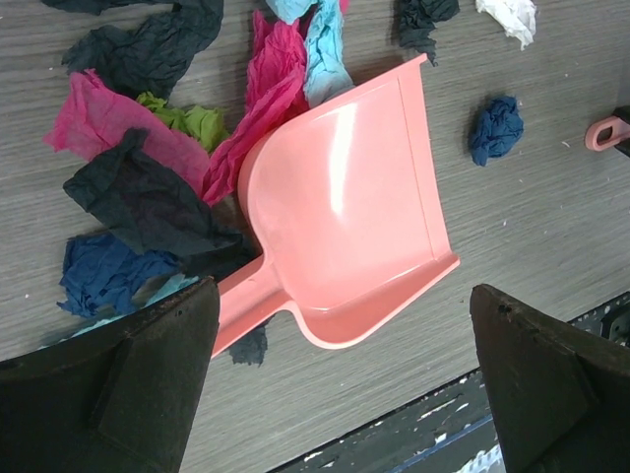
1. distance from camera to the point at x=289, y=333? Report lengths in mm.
Estimated at 269 mm.
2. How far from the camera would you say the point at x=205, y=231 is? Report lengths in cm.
About 19.3 cm.
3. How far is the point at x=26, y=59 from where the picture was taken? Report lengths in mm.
The point at x=26, y=59 sits about 179 mm away.
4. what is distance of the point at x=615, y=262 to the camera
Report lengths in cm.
38.3 cm from the camera.
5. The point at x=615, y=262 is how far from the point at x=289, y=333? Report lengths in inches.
12.9 in
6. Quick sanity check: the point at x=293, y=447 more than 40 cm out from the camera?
no
